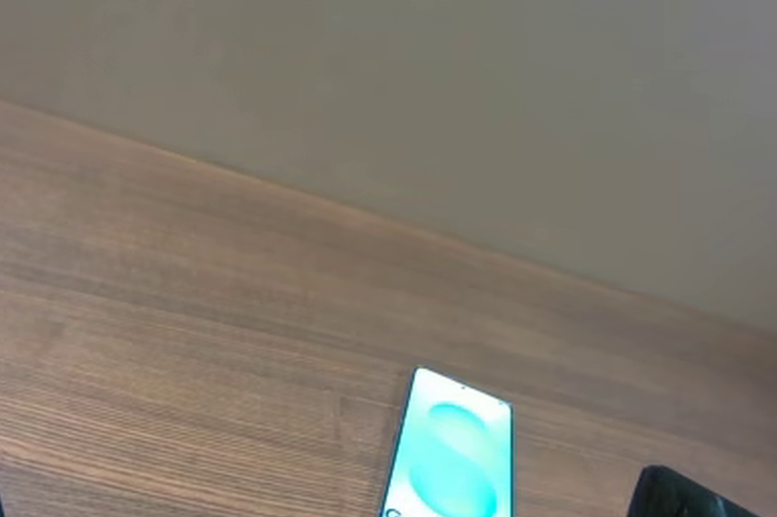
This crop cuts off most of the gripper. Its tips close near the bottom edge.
In the tool frame, what's the up-or-down component of the offset to the phone seen at (447, 507) from the tool axis?
A. 188 millimeters down B. 188 millimeters up
A. 188 millimeters down

Along the approach direction, how far is the phone seen at (447, 507) past the fingertips?
A. 176 millimeters B. 292 millimeters
A. 176 millimeters

Where is the phone seen at (447, 507) left-right relative to the gripper fingers, and how far?
A. 64 millimeters left B. 64 millimeters right
B. 64 millimeters right

